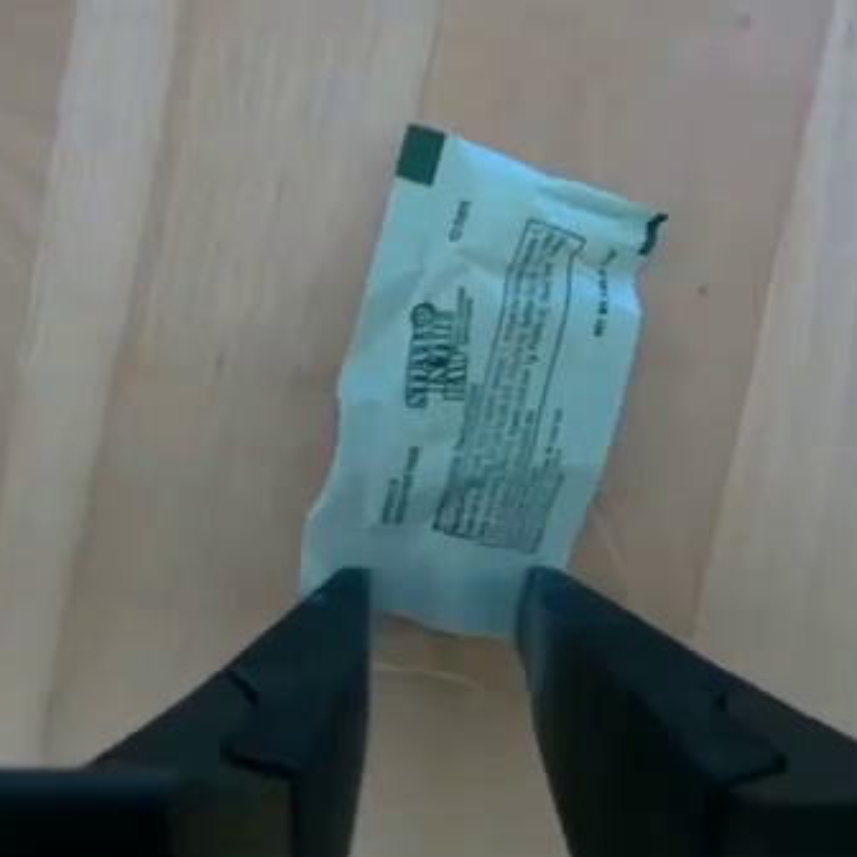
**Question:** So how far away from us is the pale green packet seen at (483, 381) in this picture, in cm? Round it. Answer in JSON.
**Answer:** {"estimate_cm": 8}

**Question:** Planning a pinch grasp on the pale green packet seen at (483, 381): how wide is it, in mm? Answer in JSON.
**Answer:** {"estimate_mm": 28}

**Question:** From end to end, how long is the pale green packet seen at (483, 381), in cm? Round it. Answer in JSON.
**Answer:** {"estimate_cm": 5}

